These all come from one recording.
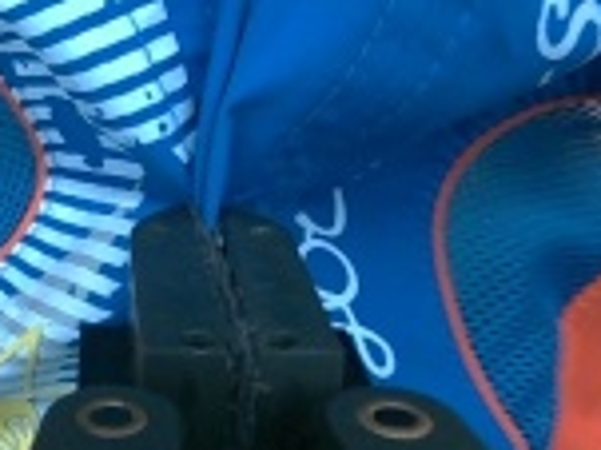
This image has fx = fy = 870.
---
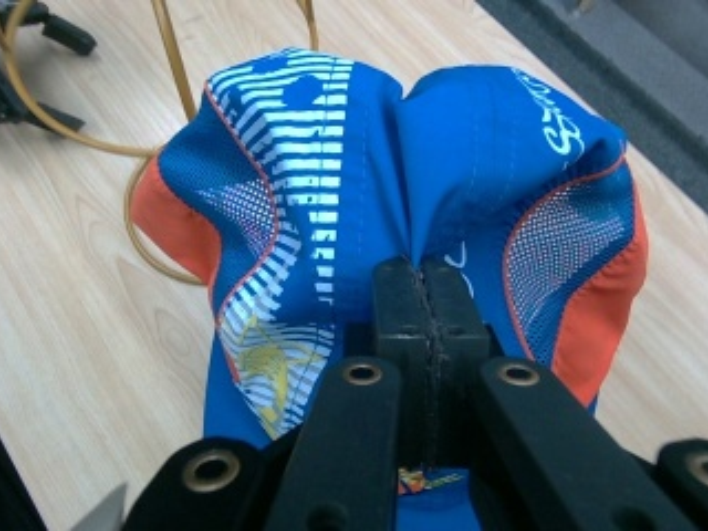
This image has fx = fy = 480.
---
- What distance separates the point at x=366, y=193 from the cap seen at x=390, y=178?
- Just about 0.8 cm.
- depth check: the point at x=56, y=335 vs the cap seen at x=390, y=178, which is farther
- The point at x=56, y=335, it's more distant.
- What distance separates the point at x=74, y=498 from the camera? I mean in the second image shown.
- Around 33.0 cm.
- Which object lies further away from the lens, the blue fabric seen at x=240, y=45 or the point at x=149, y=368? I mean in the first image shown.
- The blue fabric seen at x=240, y=45 is the farther one.
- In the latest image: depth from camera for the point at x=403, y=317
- I'd say 8.5 cm.
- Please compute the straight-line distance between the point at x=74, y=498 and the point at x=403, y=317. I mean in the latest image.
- Just about 34.8 cm.
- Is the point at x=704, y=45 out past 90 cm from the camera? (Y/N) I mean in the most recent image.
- Y
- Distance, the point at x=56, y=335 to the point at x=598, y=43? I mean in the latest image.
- Roughly 153.5 cm.
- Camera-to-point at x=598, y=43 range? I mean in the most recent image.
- About 136.5 cm from the camera.
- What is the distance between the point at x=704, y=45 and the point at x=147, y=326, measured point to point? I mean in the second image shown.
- That's roughly 173.3 cm.
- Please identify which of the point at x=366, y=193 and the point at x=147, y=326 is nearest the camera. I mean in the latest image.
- the point at x=366, y=193
